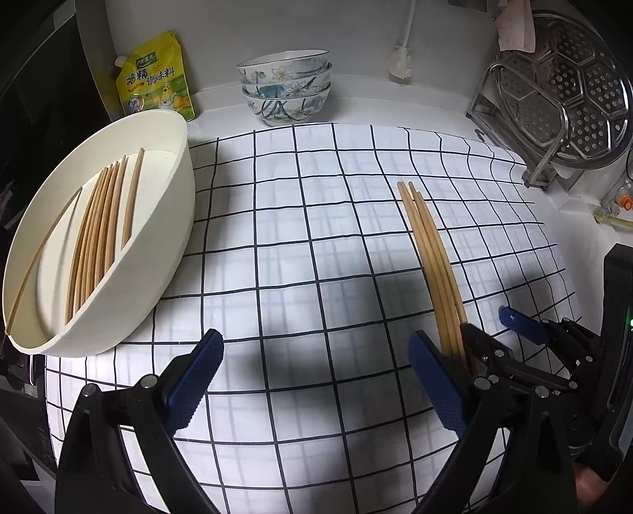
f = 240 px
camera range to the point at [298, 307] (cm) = 17.9
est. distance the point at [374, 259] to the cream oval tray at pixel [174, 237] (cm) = 16.1
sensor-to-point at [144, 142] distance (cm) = 22.3
